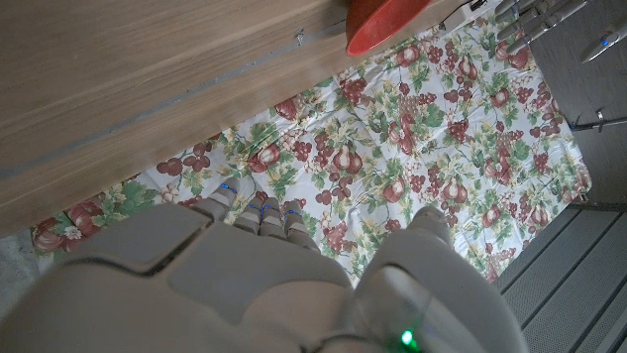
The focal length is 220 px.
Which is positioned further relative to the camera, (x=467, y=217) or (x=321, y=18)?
(x=467, y=217)

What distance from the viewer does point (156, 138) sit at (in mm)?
403

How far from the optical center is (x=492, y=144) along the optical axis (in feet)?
2.720

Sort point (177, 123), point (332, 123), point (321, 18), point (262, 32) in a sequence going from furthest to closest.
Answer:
point (332, 123) → point (177, 123) → point (321, 18) → point (262, 32)

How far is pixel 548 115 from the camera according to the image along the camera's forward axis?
89.6cm

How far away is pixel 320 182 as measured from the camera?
66.0 centimetres

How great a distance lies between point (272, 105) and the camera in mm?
611

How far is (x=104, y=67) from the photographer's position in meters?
0.209

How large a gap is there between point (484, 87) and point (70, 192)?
4.056 ft

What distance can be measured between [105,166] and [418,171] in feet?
2.688

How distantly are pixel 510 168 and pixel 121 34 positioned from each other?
3.692ft

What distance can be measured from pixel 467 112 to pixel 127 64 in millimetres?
957

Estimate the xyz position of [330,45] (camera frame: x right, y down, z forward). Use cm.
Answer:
(3.4, -24.6, 45.3)

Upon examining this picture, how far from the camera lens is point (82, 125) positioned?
26.3 cm

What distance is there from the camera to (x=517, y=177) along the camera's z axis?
2.786ft

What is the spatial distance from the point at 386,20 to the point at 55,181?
24.02 inches

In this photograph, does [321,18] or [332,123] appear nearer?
[321,18]

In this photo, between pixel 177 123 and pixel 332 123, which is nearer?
pixel 177 123

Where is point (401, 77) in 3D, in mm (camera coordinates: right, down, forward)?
(291, -300, 737)

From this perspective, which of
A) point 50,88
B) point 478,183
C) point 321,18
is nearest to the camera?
point 50,88

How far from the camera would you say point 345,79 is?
0.680 m

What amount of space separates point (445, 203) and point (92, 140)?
2.945ft

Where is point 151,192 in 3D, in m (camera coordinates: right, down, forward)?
(-0.404, 0.038, 0.539)
